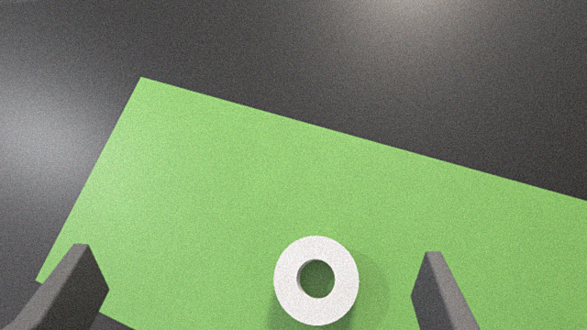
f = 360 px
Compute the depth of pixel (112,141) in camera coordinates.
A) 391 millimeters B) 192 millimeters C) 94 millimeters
A)
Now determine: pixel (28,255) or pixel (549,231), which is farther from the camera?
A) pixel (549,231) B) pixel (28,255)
B)
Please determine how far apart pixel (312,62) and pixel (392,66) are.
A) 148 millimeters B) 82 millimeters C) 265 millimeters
B)
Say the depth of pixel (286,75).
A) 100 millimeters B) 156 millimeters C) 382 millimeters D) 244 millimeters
C)
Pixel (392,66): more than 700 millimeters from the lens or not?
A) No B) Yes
A)
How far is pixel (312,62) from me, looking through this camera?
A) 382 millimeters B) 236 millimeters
A)
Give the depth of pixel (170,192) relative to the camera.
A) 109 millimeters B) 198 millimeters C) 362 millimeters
C)
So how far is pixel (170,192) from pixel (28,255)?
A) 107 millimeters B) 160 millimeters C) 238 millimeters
B)
